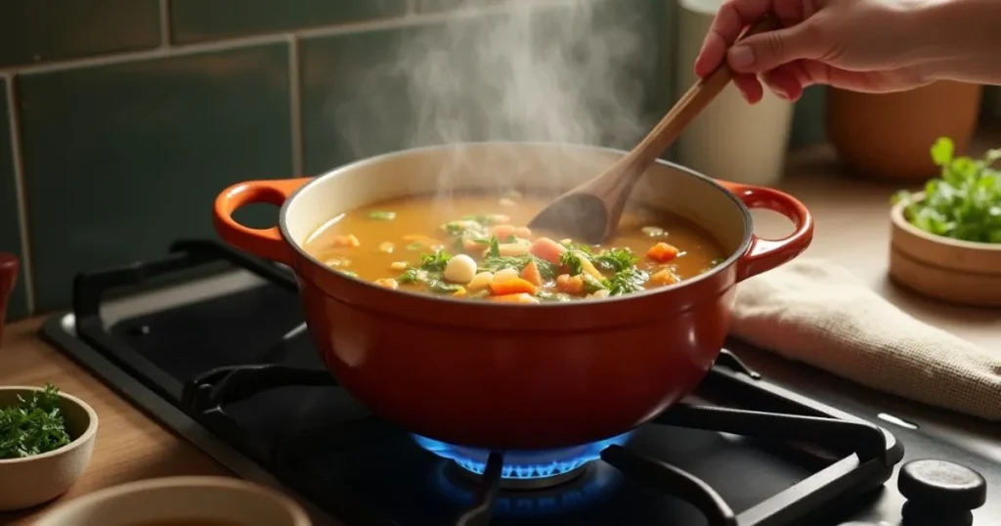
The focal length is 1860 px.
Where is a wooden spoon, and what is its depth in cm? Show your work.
Position in the image: (621, 179)
Edge pixels: (563, 234), (777, 19)
Apparent size = sqrt((777 - 563)^2 + (234 - 19)^2) = 303 px
True size: about 18.0 cm
Distance = focal length * true size / apparent size = 1860 * 18.0 / 303 = 110.5 cm
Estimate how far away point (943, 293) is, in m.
1.264
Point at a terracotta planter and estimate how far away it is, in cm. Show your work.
Position in the image: (901, 127)
Edge pixels: (829, 139), (979, 111)
Apparent size = sqrt((979 - 829)^2 + (139 - 111)^2) = 153 px
True size: about 12.4 cm
Distance = focal length * true size / apparent size = 1860 * 12.4 / 153 = 150.7 cm
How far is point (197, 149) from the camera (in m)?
1.269
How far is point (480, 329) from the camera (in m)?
0.917
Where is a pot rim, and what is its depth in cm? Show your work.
Position in the image: (502, 305)
Edge pixels: (279, 212), (751, 237)
Apparent size = sqrt((751 - 279)^2 + (237 - 212)^2) = 473 px
True size: about 25.1 cm
Distance = focal length * true size / apparent size = 1860 * 25.1 / 473 = 98.7 cm
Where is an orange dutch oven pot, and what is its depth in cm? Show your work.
Position in the image: (513, 342)
Edge pixels: (217, 231), (802, 250)
Apparent size = sqrt((802 - 217)^2 + (250 - 231)^2) = 585 px
True size: about 29.9 cm
Distance = focal length * true size / apparent size = 1860 * 29.9 / 585 = 95.1 cm
